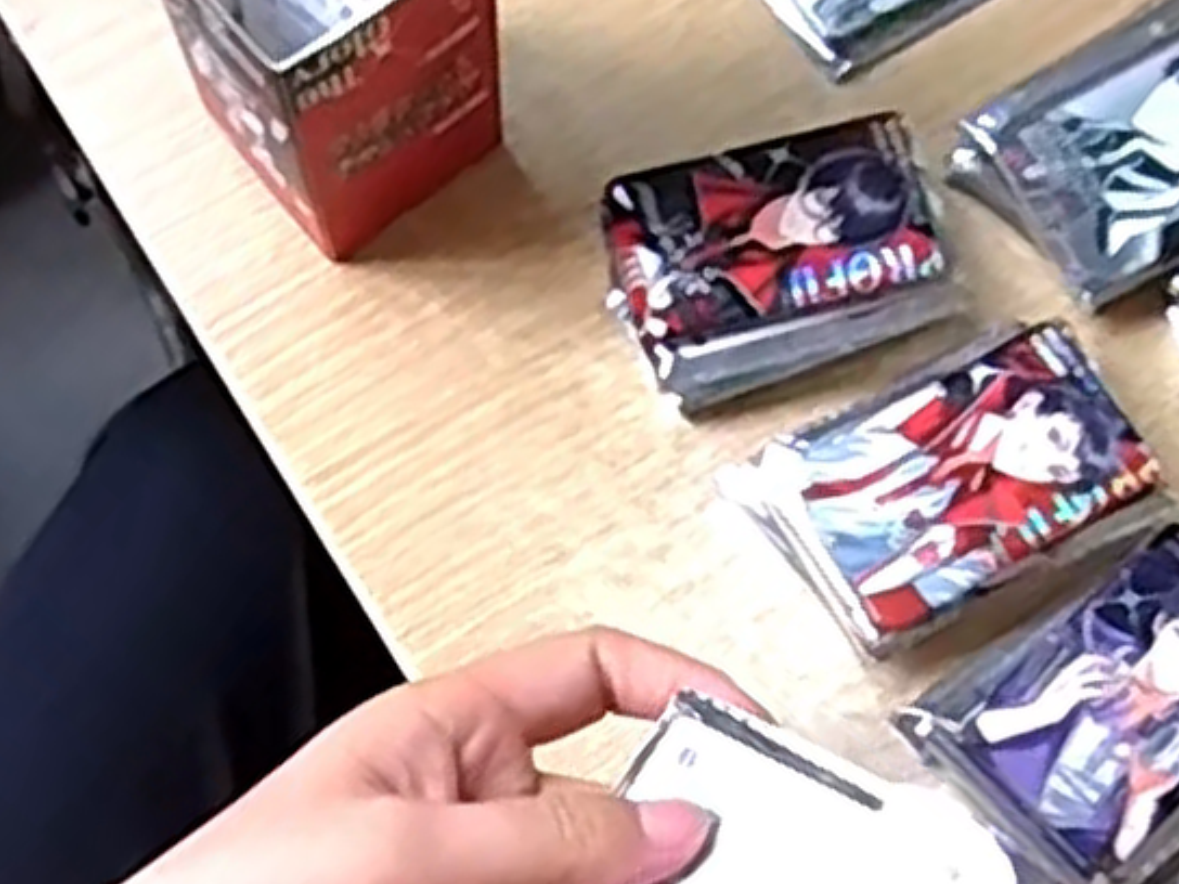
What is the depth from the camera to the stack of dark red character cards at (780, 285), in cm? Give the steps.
Opposite edges: (612, 309), (932, 202)
Physical span parallel to the image plane ~ 9.6 cm
Span in pixels = sqrt((932 - 612)**2 + (309 - 202)**2) = 337 px
Focal length ~ 1480 px
Distance = focal length * physical span / span in pixels = 1480 * 9.6 / 337 = 42.2 cm
